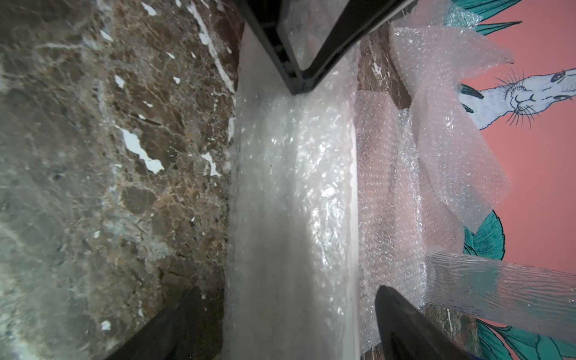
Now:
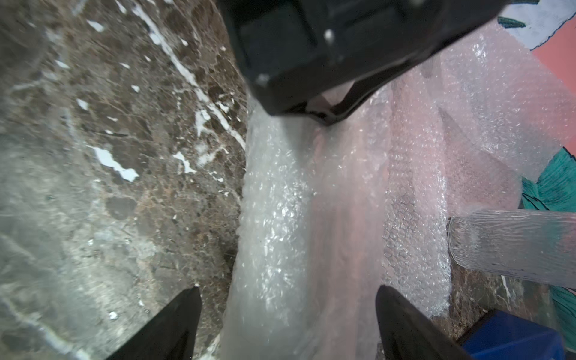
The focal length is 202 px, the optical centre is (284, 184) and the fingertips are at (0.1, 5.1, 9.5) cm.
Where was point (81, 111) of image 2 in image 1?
[116, 88]
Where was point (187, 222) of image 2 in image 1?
[204, 226]
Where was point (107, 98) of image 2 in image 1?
[146, 82]
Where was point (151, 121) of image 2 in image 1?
[186, 116]
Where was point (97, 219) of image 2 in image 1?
[110, 208]
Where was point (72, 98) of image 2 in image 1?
[109, 72]
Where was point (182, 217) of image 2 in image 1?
[200, 221]
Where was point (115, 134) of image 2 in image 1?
[148, 120]
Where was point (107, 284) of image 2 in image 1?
[106, 286]
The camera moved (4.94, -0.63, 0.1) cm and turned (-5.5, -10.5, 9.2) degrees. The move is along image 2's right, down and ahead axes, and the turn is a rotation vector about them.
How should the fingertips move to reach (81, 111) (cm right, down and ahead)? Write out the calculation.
Same point in image 1: (116, 88)
Lens distortion: small
With the camera's turn undone = (116, 88) rotated by (5.5, 10.5, -9.2) degrees = (153, 101)
Disparity in x = 153 - 81 = 72 px
Pixels from centre = 153 - 284 = -131 px
Depth = (focal length * move right - pixels from centre * move ahead) / disparity = (202 * 4.94 - (-131) * 0.1) / 72 = (997.88 - (-13.1)) / 72 = 1010.98 / 72 = 14.0 cm
Right of the camera: about -14.2 cm
Down from the camera: about -4.8 cm
From the fingertips = (right, down, depth) - fingertips = (-14.2, -4.8, 14.0) - (0.1, 5.1, 9.5) = (-14.3, -9.9, 4.5) cm
Is that point where the fingertips would close? no
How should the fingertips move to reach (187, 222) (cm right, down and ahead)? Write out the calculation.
Same point in image 1: (204, 226)
Lens distortion: small
With the camera's turn undone = (204, 226) rotated by (5.5, 10.5, -9.2) degrees = (251, 213)
Disparity in x = 251 - 187 = 64 px
Pixels from centre = 251 - 284 = -33 px
Depth = (focal length * move right - pixels from centre * move ahead) / disparity = (202 * 4.94 - (-33) * 0.1) / 64 = (997.88 - (-3.3)) / 64 = 1001.18 / 64 = 15.6 cm
Right of the camera: about -7.5 cm
Down from the camera: about 2.7 cm
From the fingertips = (right, down, depth) - fingertips = (-7.5, 2.7, 15.6) - (0.1, 5.1, 9.5) = (-7.6, -2.4, 6.1) cm
Is that point where the fingertips would close? no
